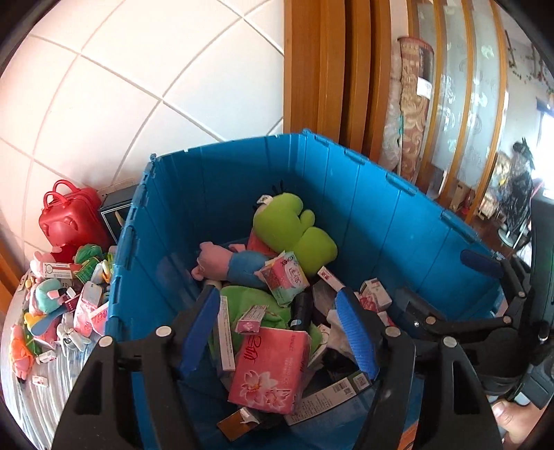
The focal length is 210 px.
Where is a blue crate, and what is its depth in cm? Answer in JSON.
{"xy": [199, 194], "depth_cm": 51.6}
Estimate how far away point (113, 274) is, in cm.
14.8
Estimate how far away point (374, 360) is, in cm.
6.6
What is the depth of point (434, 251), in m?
0.248
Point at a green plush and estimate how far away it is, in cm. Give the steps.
Pixel: (283, 227)
Edges: (277, 252), (314, 217)
Size in pixels = √((314 − 277)² + (252 − 217)²) = 51 px
Physical size ≈ 12.0 cm
Depth = focal length × physical size ÷ size in pixels = 210 × 12.0 ÷ 51 = 49.4 cm
